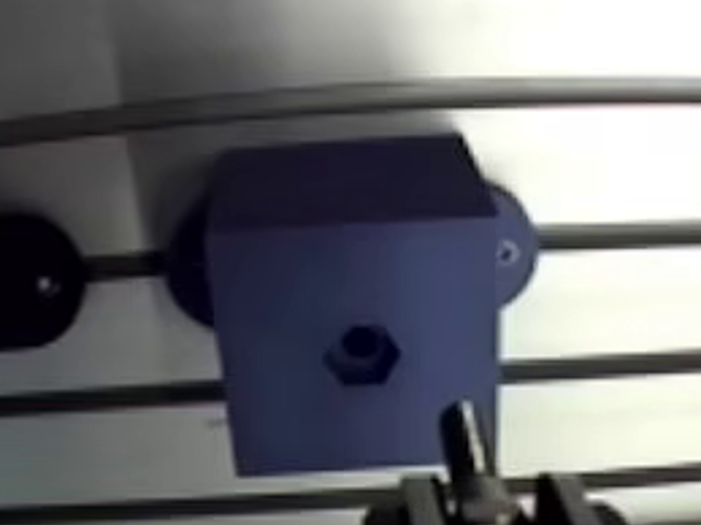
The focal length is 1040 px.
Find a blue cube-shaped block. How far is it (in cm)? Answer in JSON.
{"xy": [353, 231], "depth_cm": 25.7}
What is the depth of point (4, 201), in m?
0.323
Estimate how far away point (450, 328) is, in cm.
26.9
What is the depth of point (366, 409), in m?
0.283
